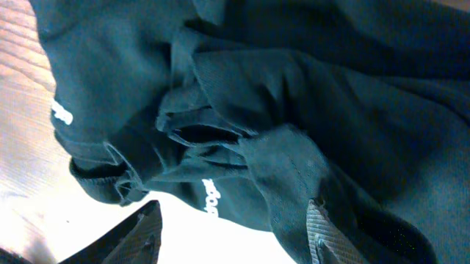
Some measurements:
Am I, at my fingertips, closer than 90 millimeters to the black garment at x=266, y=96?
yes
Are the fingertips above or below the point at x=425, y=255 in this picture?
above
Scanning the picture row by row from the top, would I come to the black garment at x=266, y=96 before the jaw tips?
yes
